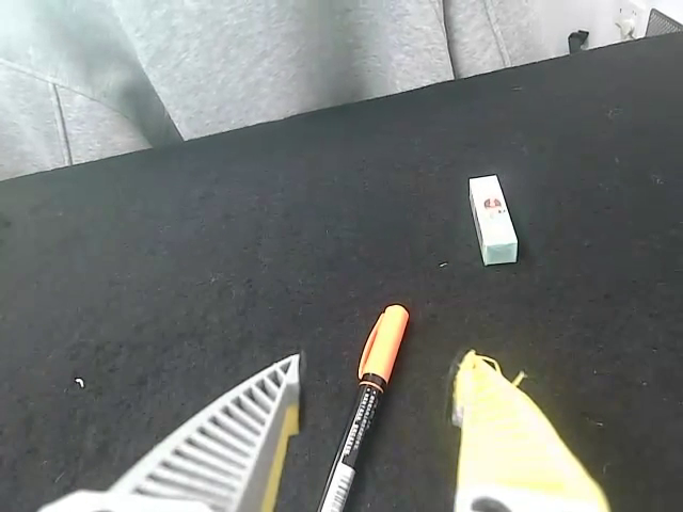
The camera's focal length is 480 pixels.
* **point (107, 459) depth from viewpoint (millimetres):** 234
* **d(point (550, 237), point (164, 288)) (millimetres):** 236
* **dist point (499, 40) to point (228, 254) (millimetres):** 329
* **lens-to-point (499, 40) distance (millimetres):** 456
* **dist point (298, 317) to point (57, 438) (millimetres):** 138
